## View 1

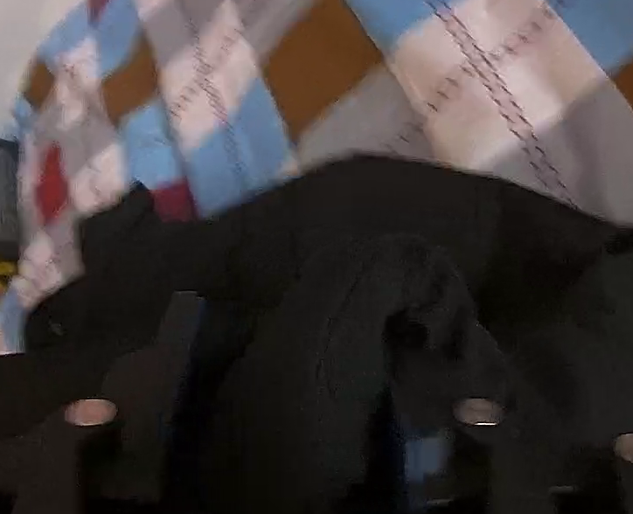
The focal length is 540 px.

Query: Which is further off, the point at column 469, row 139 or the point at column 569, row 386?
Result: Between the point at column 469, row 139 and the point at column 569, row 386, the one lying at greater depth is the point at column 469, row 139.
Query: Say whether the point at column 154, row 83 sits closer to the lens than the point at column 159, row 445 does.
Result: No.
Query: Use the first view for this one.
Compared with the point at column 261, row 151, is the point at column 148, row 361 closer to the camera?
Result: Yes.
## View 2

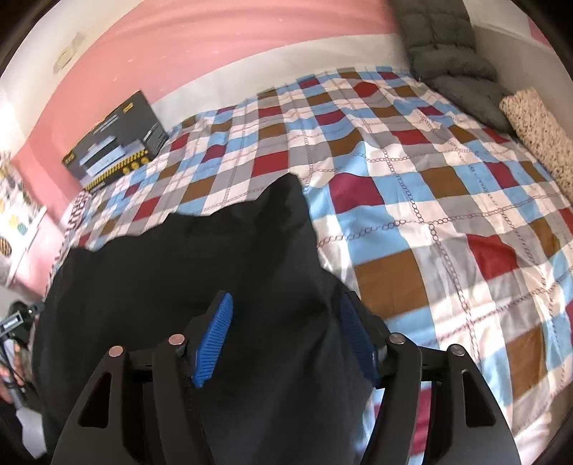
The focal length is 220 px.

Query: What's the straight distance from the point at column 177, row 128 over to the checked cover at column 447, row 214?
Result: distance from the point at column 177, row 128 to the checked cover at column 447, row 214 is roughly 869mm
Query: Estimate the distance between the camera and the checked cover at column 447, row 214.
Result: The z-distance from the camera to the checked cover at column 447, row 214 is 235mm.
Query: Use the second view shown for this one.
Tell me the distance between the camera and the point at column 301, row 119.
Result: The range from the camera to the point at column 301, row 119 is 504mm.
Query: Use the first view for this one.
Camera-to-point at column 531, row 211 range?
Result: The distance between the lens and the point at column 531, row 211 is 167mm.
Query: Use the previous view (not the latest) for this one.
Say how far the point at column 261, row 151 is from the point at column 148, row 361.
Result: distance from the point at column 261, row 151 to the point at column 148, row 361 is roughly 218mm
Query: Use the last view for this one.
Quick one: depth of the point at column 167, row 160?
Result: Relative to the camera, the point at column 167, row 160 sits at a depth of 580mm.
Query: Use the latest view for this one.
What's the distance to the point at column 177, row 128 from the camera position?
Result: From where the picture was taken, the point at column 177, row 128 is about 691mm away.
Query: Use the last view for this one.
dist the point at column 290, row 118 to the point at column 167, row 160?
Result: The estimated distance from the point at column 167, row 160 to the point at column 290, row 118 is 390mm.
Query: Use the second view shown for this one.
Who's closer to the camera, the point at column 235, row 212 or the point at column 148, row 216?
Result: For the point at column 235, row 212 versus the point at column 148, row 216, closer to the camera is the point at column 235, row 212.
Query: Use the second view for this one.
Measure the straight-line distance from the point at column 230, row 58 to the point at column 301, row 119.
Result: Straight-line distance, the point at column 230, row 58 to the point at column 301, row 119: 398mm.
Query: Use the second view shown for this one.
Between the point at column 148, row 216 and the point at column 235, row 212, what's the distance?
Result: Going straight from the point at column 148, row 216 to the point at column 235, row 212 covers 347mm.
